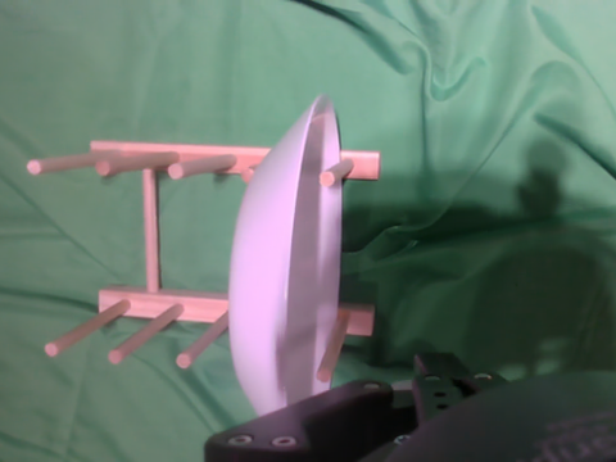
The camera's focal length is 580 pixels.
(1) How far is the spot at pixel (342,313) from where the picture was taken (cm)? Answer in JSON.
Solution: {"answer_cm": 42.3}
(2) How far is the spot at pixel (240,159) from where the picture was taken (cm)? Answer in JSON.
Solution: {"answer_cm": 41.6}
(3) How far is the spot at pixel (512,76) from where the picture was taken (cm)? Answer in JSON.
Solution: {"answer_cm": 37.5}
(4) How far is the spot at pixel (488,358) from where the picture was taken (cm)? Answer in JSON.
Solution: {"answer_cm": 42.3}
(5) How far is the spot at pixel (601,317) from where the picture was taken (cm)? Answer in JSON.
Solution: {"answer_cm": 40.1}
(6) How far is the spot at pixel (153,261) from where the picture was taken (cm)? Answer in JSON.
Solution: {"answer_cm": 45.2}
